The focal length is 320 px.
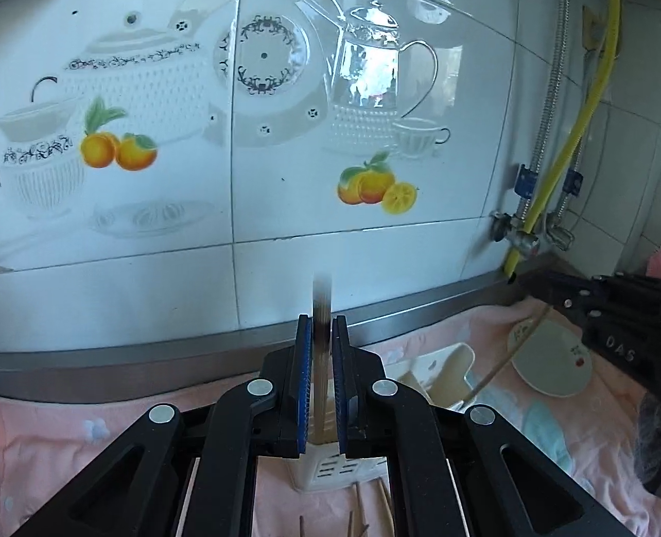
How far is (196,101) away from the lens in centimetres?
19.8

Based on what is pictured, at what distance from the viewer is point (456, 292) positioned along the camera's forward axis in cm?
44.8

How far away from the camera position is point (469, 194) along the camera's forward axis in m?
0.374

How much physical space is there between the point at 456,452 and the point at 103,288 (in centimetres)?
30.4

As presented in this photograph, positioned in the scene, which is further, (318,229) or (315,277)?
(315,277)

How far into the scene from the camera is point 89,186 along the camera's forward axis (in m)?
0.193

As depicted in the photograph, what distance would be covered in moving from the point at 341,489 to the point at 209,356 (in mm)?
210

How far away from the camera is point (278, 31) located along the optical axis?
19.1 cm

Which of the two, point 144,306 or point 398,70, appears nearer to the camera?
point 398,70

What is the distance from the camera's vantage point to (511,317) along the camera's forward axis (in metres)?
0.506

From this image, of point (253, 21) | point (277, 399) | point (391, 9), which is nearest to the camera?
point (277, 399)

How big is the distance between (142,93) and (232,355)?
26.6 cm

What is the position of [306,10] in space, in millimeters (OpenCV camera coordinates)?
(-18, -202, 188)

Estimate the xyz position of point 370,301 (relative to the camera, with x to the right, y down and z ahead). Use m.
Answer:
(0.051, 0.042, 0.403)

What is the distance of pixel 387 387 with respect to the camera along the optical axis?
7.8 centimetres

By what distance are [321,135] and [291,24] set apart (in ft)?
0.331

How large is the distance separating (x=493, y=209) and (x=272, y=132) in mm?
336

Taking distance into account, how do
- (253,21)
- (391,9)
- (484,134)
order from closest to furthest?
(253,21)
(391,9)
(484,134)

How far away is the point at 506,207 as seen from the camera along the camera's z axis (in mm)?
423

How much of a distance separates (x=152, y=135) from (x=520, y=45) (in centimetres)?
43.3

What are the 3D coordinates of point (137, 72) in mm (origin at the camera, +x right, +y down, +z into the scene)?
(-140, -140, 165)

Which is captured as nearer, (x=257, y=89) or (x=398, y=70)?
(x=257, y=89)

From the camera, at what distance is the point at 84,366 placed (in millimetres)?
252
